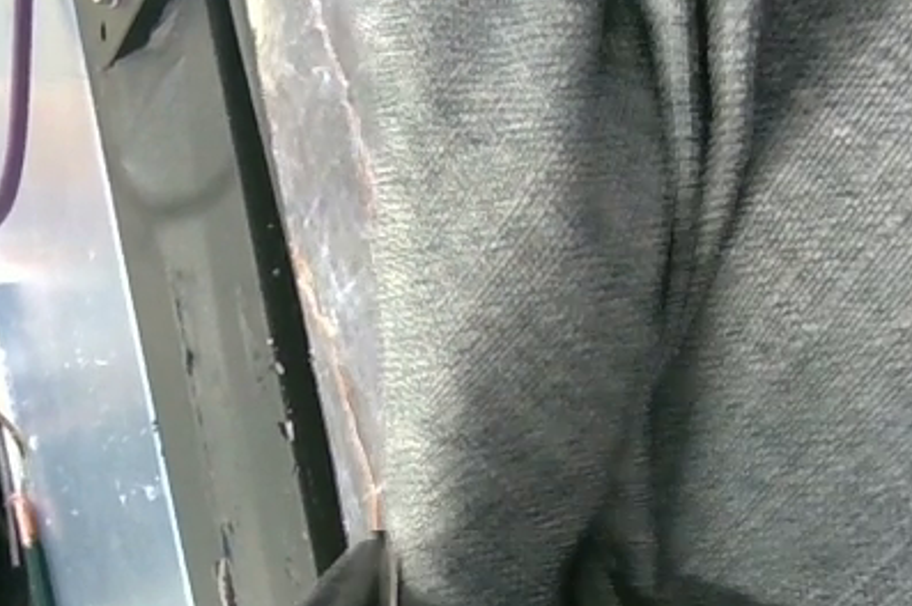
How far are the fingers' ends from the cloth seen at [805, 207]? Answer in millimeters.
75 millimeters.
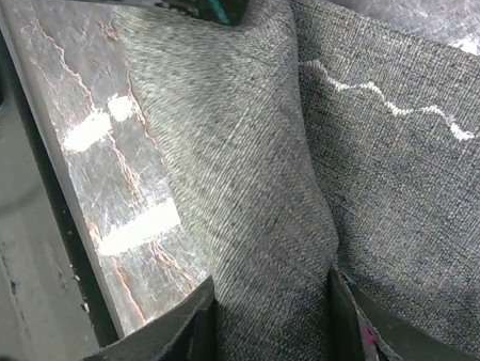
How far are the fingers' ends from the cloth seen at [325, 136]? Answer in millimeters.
55 millimeters.
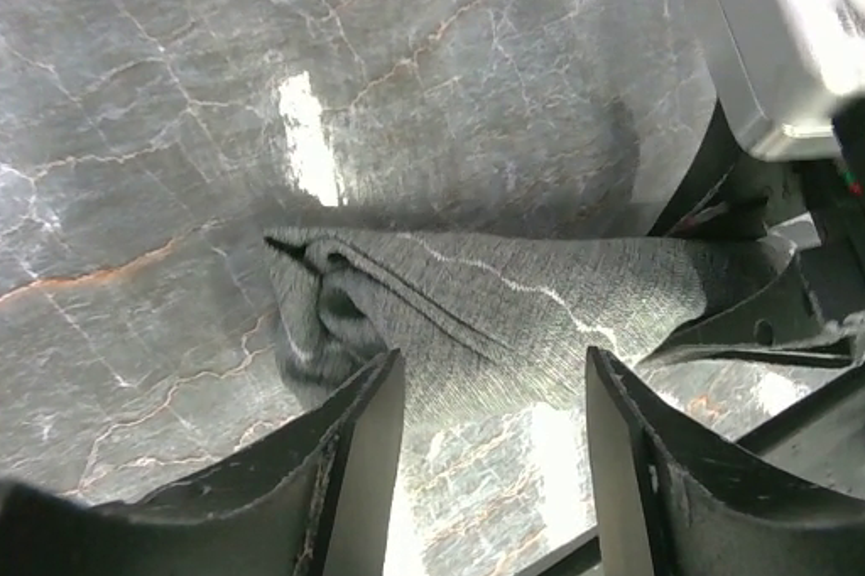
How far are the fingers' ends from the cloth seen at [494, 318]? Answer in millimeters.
39 millimeters.
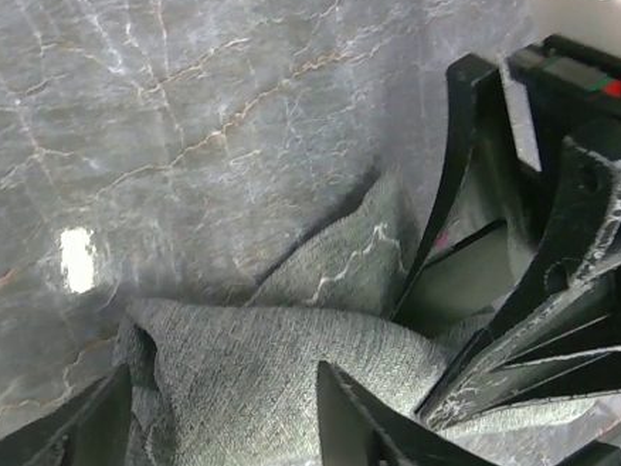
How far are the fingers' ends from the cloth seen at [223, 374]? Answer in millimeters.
32 millimeters.
